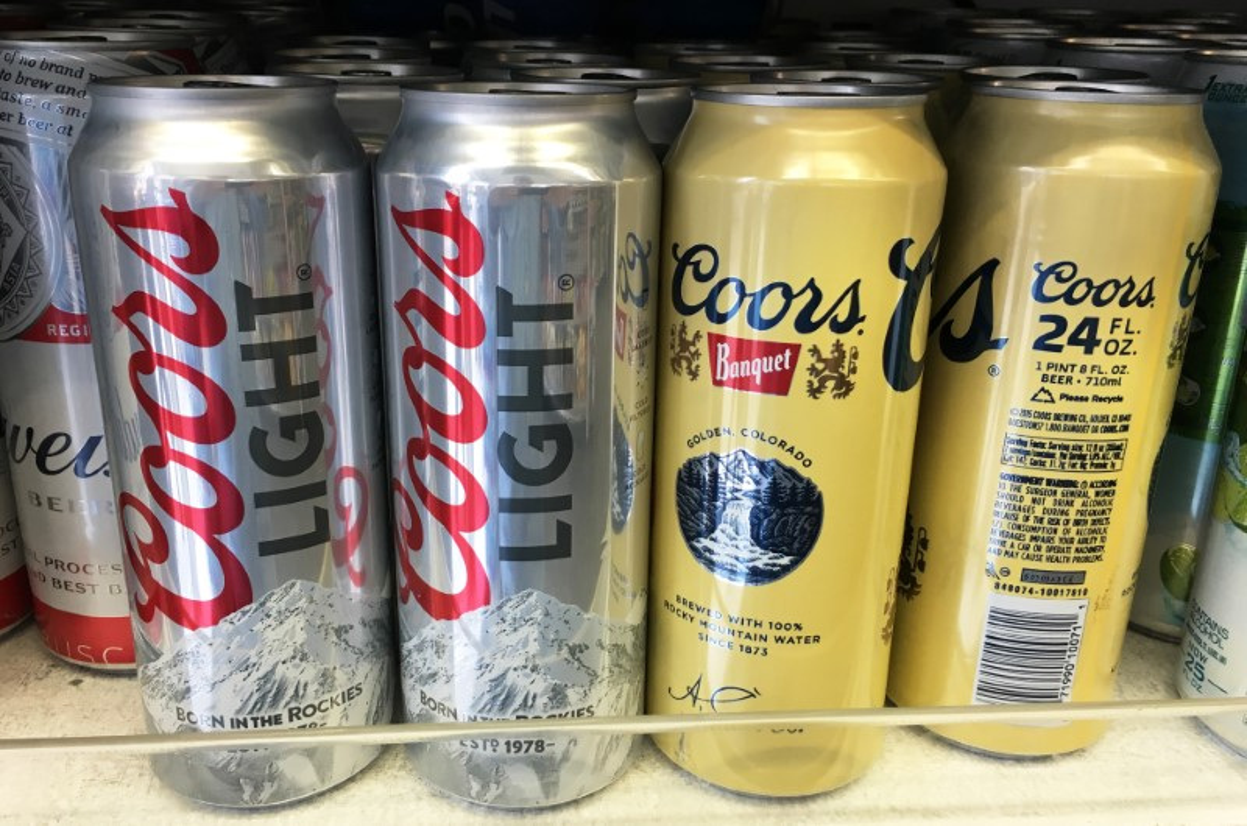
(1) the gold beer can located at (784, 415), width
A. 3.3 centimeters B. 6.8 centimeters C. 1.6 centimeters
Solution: B.
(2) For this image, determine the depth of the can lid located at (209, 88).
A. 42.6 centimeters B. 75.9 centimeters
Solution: A.
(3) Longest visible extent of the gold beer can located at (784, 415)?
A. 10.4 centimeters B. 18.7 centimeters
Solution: B.
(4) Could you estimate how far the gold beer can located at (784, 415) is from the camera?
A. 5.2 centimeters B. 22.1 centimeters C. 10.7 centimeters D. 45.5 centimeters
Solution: D.
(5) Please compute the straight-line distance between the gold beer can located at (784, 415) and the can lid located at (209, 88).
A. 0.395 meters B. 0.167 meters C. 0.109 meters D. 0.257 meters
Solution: B.
